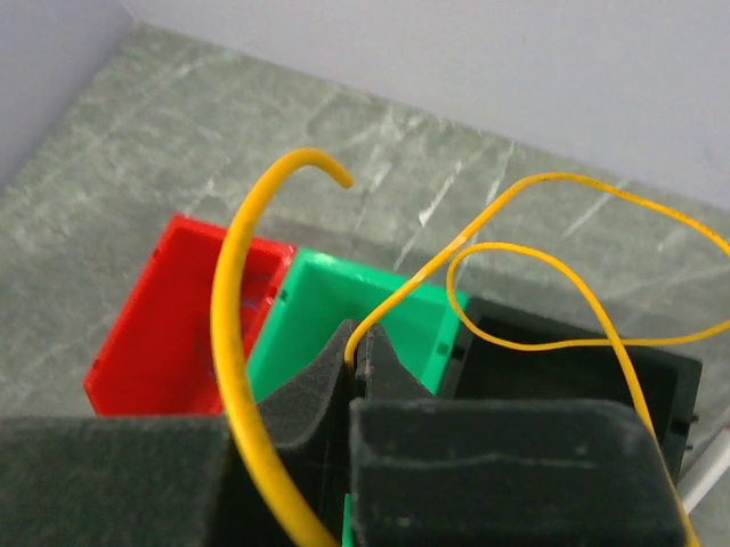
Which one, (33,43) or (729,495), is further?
(33,43)

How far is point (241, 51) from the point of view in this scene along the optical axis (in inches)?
22.11

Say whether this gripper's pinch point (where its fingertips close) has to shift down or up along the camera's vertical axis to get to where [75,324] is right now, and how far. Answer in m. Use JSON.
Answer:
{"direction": "down", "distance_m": 0.031}

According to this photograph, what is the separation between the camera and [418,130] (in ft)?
1.442

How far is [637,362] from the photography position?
247 mm

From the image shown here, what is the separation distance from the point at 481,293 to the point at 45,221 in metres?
0.494

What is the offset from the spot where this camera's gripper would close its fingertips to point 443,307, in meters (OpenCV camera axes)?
(0.046, 0.002, 0.140)

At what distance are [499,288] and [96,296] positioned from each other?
0.387 m

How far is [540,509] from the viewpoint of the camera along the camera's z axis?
2.9 centimetres

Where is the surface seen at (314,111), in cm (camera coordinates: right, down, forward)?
(-5.0, -16.1, 49.0)

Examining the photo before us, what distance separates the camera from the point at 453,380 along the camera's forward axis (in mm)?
270

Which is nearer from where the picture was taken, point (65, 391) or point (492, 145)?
point (492, 145)

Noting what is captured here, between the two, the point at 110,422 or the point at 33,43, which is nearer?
the point at 110,422

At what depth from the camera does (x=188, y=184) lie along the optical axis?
1.674 feet

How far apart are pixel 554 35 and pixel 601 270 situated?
0.522ft

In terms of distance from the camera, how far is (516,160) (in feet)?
1.299

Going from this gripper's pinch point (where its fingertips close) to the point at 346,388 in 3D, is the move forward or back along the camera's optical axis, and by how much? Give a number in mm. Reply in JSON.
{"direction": "back", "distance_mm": 55}

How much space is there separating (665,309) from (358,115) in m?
0.307

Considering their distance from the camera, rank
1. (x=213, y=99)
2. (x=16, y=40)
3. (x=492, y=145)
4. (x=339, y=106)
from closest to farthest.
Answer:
(x=492, y=145)
(x=339, y=106)
(x=213, y=99)
(x=16, y=40)

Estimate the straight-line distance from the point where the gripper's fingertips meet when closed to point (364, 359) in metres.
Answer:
0.043

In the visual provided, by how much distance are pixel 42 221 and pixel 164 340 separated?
287mm

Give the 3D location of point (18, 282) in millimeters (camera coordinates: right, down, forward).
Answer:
(-371, 9, 541)

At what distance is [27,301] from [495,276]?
477 millimetres

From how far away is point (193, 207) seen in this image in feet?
1.625

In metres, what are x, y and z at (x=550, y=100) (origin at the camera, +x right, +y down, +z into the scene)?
(0.131, -0.122, 0.342)

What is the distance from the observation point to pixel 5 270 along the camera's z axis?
1.823ft

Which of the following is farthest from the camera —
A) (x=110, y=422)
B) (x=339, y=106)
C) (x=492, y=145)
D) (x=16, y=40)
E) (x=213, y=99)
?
(x=16, y=40)
